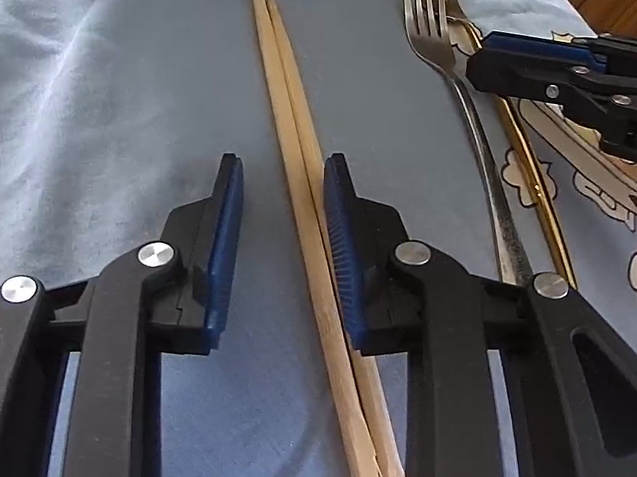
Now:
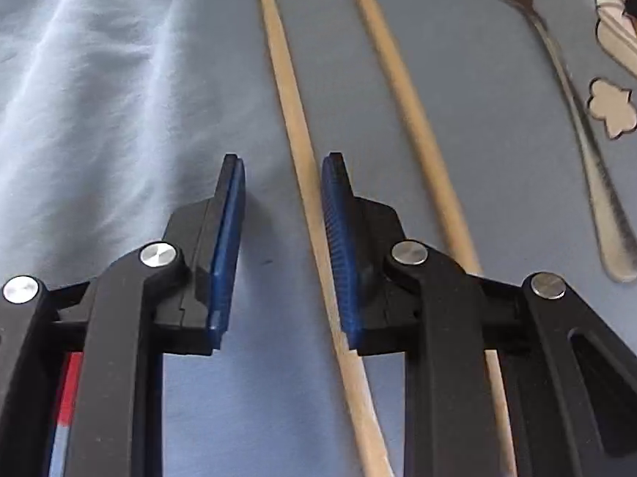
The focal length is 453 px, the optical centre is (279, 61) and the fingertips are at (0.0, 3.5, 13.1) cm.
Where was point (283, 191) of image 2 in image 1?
[168, 200]
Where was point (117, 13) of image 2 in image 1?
[37, 5]
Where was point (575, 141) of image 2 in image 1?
[485, 203]
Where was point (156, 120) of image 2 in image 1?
[50, 109]
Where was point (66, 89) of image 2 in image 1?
out of view
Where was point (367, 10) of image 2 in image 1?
[283, 48]
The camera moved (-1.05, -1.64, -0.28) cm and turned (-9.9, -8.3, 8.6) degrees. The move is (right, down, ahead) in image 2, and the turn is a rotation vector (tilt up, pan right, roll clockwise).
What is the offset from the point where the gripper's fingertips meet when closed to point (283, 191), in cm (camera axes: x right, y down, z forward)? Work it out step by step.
Match in image 1: (168, 200)
Lens distortion: too large to triangulate
Estimated depth ≈ 12.6 cm
Right of the camera = (x − centre x) × depth / focal length = (283 − 279) × 12.6 / 453 = 0.1 cm
Down from the camera = (y − centre y) × depth / focal length = (191 − 61) × 12.6 / 453 = 3.6 cm
From the fingertips = (right, down, depth) − fingertips = (0.1, 3.6, 12.6) − (0.0, 3.5, 13.1) = (0.1, 0.1, -0.5) cm
Is that point where the fingertips would close? yes
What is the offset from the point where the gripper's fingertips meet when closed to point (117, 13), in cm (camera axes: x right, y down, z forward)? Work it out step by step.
Match in image 1: (37, 5)
Lens distortion: large, but it has little effect on this depth
With the camera's turn undone = (37, 5) rotated by (9.9, 8.3, -8.6) degrees = (99, -39)
Shift in y = -39 − 13 = -52 px
Pixels from centre = -39 − 61 = -100 px
Depth = (focal length × move down − pixels from centre × move ahead) / shift = (453 × (-1.64) − (-100) × (-0.28)) / (-52) = (-742.92 − 28) / (-52) = -770.92 / (-52) = 14.8 cm
Right of the camera ≈ -5.6 cm
Down from the camera ≈ -1.7 cm
From the fingertips = (right, down, depth) − fingertips = (-5.6, -1.7, 14.8) − (0.0, 3.5, 13.1) = (-5.6, -5.2, 1.7) cm
Is that point where the fingertips would close? no
